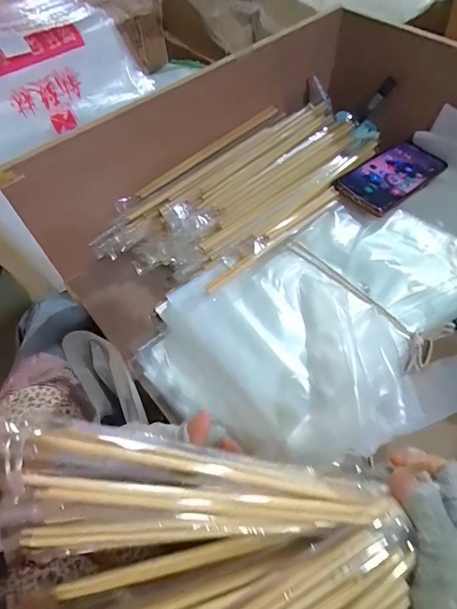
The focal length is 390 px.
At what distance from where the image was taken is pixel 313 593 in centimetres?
23.7

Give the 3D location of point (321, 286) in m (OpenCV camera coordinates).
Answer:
(0.104, -0.020, 0.428)

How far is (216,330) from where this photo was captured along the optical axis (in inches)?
16.07

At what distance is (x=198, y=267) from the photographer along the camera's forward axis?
449mm

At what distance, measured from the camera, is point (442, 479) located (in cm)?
28.1

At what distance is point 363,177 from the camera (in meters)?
0.494

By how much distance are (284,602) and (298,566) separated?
2.1 centimetres

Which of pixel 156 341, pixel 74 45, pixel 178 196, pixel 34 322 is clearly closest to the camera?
pixel 156 341

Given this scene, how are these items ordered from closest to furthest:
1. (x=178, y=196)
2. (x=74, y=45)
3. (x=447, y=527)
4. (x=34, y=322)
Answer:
(x=447, y=527) → (x=178, y=196) → (x=34, y=322) → (x=74, y=45)

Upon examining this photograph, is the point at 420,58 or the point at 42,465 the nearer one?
the point at 42,465

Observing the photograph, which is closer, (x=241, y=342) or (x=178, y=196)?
(x=241, y=342)

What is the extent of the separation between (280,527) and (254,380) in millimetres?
143

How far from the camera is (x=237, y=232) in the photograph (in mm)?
464

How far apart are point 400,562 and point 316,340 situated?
0.195 m

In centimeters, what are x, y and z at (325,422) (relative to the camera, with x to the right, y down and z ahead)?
(8.7, 10.5, 34.5)

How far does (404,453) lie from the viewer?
0.298 metres

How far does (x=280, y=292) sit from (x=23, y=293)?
928 mm

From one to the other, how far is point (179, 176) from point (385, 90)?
1.014 feet

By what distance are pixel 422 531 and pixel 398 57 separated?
27.75 inches

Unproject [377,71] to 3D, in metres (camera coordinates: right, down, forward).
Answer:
(0.250, -0.391, 0.646)

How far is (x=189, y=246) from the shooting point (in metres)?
0.466

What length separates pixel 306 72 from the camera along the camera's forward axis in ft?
1.792

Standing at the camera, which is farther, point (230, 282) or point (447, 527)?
point (230, 282)
